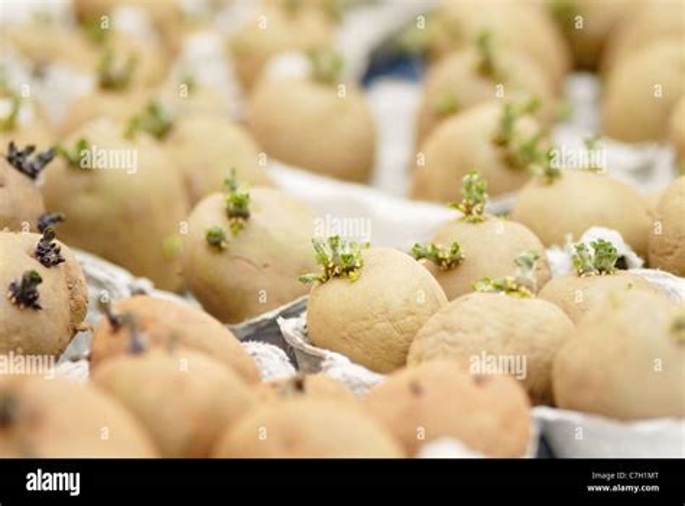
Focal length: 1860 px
Input: Of the potato at (307, 432) and the green sprout at (335, 259), which is a longer way from the camera?
Output: the green sprout
Input: So how long's the green sprout at (335, 259)?
Output: 25 millimeters
